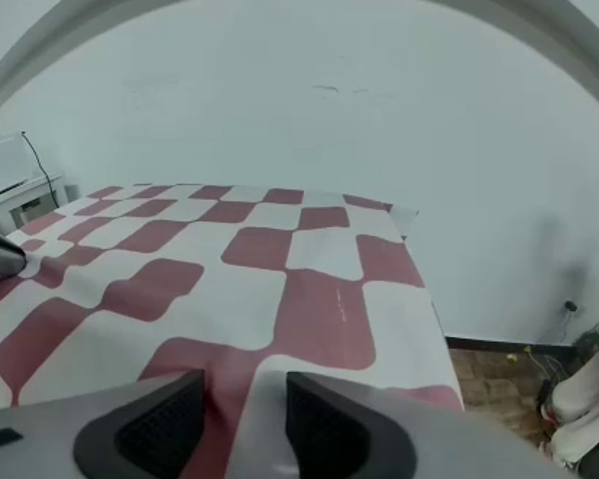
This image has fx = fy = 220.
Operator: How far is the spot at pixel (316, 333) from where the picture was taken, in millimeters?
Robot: Estimated at 133 mm.
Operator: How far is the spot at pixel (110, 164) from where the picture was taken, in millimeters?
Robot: Estimated at 723 mm.
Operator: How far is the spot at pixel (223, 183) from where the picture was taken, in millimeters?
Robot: Estimated at 756 mm.
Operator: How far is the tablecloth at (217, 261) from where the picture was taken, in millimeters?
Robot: Estimated at 190 mm.
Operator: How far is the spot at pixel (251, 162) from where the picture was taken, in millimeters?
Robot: Estimated at 723 mm.
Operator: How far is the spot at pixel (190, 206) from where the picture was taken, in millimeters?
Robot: Estimated at 313 mm.
